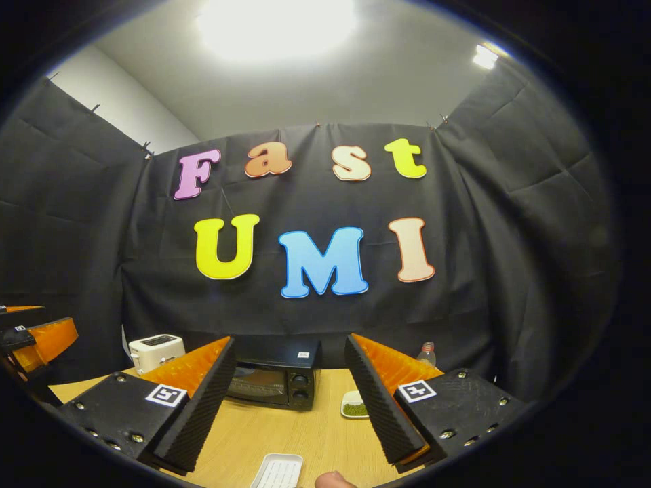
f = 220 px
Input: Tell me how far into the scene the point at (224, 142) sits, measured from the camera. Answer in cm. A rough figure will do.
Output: It's roughly 109 cm from the lens.
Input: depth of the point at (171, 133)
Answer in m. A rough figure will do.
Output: 1.71 m, roughly.
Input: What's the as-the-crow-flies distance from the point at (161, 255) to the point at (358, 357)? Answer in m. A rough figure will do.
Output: I'd say 1.11 m.
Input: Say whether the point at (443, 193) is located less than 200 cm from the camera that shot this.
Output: Yes
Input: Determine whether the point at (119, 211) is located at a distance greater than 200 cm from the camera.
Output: No
